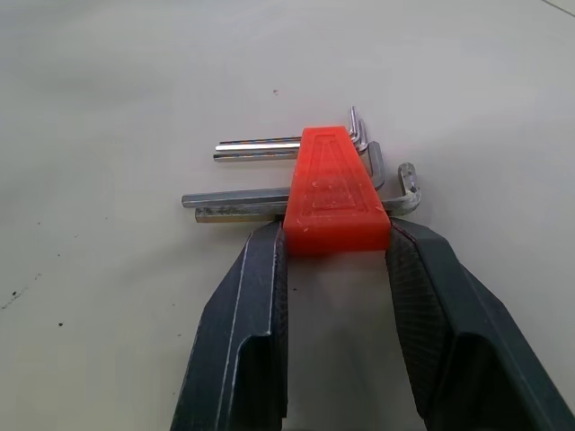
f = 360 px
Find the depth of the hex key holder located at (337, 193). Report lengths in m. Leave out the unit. 0.098
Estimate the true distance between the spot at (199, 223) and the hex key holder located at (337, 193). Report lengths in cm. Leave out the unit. 4.8
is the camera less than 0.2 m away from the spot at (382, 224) Yes
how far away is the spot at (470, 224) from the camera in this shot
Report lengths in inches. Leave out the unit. 4.4
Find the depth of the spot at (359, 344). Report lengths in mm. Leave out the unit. 92
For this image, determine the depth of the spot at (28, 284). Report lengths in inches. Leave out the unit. 4.3
